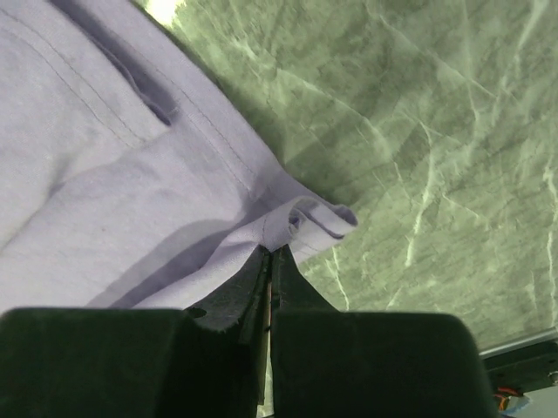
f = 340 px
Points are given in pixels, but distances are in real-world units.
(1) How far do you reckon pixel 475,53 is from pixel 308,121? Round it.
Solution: 7 cm.
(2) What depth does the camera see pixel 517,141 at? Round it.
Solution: 15 cm.
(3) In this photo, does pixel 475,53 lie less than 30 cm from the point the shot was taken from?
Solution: Yes.
